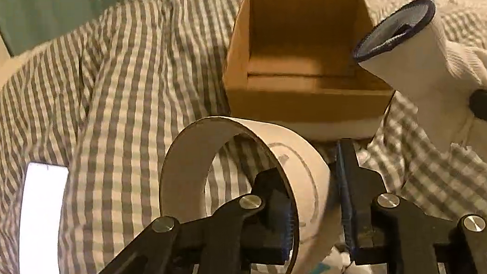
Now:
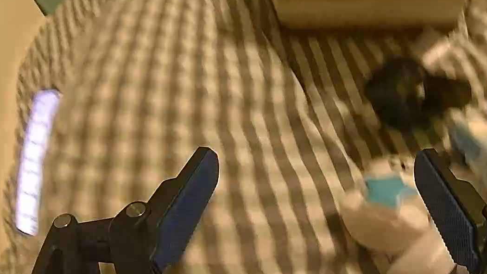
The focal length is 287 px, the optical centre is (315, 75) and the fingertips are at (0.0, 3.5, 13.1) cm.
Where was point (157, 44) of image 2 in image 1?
[142, 152]
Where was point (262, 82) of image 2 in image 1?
[224, 186]
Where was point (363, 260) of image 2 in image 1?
out of view
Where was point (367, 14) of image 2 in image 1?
[303, 132]
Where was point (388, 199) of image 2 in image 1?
out of view
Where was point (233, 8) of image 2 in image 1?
[196, 111]
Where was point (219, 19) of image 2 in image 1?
[186, 124]
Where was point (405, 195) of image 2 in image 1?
[327, 272]
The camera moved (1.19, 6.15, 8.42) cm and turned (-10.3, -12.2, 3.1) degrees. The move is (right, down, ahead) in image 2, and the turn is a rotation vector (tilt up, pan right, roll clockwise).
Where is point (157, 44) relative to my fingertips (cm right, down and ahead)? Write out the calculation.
In image 1: (142, 152)
Lens distortion: too large to triangulate
Depth by eye ≈ 19.7 cm
Right of the camera ≈ -12.3 cm
Down from the camera ≈ -2.4 cm
Offset = (right, down, depth) − fingertips = (-12.3, -2.4, 19.7) − (0.0, 3.5, 13.1) = (-12.3, -5.9, 6.6) cm
Is that point where the fingertips would close? no
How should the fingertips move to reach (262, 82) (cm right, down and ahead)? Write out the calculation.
In image 1: (224, 186)
Lens distortion: too large to triangulate
Depth by eye ≈ 22.4 cm
Right of the camera = (x − centre x) × depth ÷ focal length = (262 − 315) × 22.4 ÷ 287 = -4.1 cm
Down from the camera = (y − centre y) × depth ÷ focal length = (82 − 75) × 22.4 ÷ 287 = 0.5 cm
Offset = (right, down, depth) − fingertips = (-4.1, 0.5, 22.4) − (0.0, 3.5, 13.1) = (-4.1, -3.0, 9.3) cm
Is that point where the fingertips would close? no
